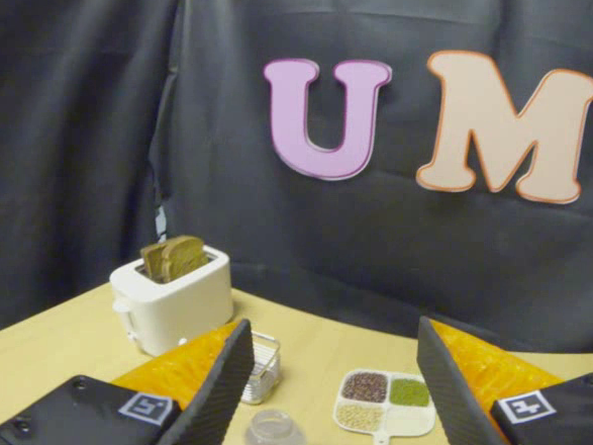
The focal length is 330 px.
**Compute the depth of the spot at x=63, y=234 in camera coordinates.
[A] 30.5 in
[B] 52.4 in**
[A] 30.5 in

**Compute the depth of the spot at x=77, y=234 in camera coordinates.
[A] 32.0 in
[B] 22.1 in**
[A] 32.0 in

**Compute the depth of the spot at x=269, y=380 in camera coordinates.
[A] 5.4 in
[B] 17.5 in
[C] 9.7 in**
[B] 17.5 in

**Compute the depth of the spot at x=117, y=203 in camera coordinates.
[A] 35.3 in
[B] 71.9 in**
[A] 35.3 in

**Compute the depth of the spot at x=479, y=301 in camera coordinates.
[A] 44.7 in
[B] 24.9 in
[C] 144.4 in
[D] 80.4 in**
[B] 24.9 in

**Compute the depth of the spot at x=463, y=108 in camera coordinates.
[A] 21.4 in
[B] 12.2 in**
[A] 21.4 in

